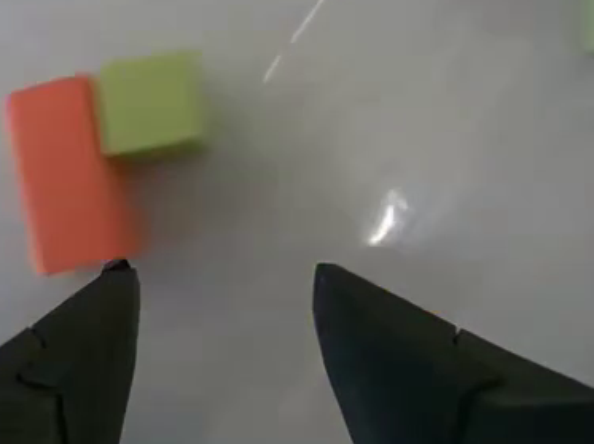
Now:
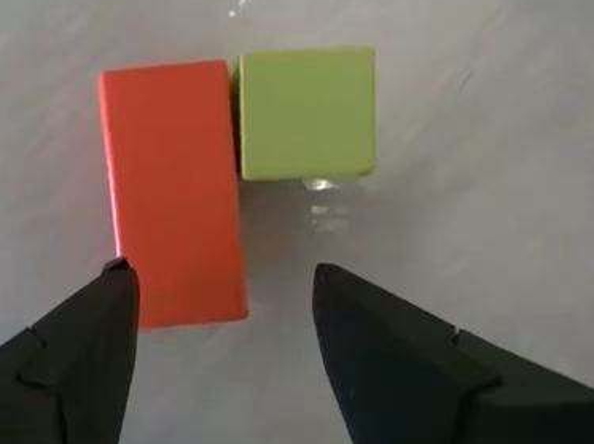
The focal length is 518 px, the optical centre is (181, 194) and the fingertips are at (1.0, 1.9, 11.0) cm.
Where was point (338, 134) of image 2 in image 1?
[172, 116]
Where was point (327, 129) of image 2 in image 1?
[164, 113]
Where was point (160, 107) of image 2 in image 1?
[47, 113]
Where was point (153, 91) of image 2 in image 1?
[42, 102]
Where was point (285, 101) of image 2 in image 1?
[133, 97]
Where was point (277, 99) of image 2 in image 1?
[127, 96]
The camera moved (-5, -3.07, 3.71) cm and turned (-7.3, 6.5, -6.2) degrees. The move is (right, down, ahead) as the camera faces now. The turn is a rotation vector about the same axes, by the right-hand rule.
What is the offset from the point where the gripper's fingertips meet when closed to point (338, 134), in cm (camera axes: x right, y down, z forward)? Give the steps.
Same point in image 1: (172, 116)
Lens distortion: small
With the camera's turn undone = (172, 116) rotated by (7.3, -6.5, 6.2) degrees = (124, 42)
Shift in x = 124 − 338 = -214 px
Pixels from centre = 124 − 181 = -57 px
Depth = (focal length × move right − pixels from centre × move ahead) ÷ shift = (518 × (-5) − (-57) × 3.71) ÷ (-214) = (-2590 − (-211.47)) ÷ (-214) = -2378.53 ÷ (-214) = 11.1 cm
Right of the camera = (x − centre x) × depth ÷ focal length = (338 − 181) × 11.1 ÷ 518 = 3.4 cm
Down from the camera = (y − centre y) × depth ÷ focal length = (134 − 194) × 11.1 ÷ 518 = -1.3 cm
From the fingertips = (right, down, depth) − fingertips = (3.4, -1.3, 11.1) − (1.0, 1.9, 11.0) = (2.4, -3.2, 0.1) cm
Is that point where the fingertips would close? no
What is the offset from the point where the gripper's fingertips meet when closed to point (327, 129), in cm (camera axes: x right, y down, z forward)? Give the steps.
Same point in image 1: (164, 113)
Lens distortion: small
With the camera's turn undone = (164, 113) rotated by (7.3, -6.5, 6.2) degrees = (116, 38)
Shift in x = 116 − 327 = -211 px
Pixels from centre = 116 − 181 = -65 px
Depth = (focal length × move right − pixels from centre × move ahead) ÷ shift = (518 × (-5) − (-65) × 3.71) ÷ (-211) = (-2590 − (-241.15)) ÷ (-211) = -2348.85 ÷ (-211) = 11.1 cm
Right of the camera = (x − centre x) × depth ÷ focal length = (327 − 181) × 11.1 ÷ 518 = 3.1 cm
Down from the camera = (y − centre y) × depth ÷ focal length = (129 − 194) × 11.1 ÷ 518 = -1.4 cm
From the fingertips = (right, down, depth) − fingertips = (3.1, -1.4, 11.1) − (1.0, 1.9, 11.0) = (2.1, -3.3, 0.1) cm
Is that point where the fingertips would close? no
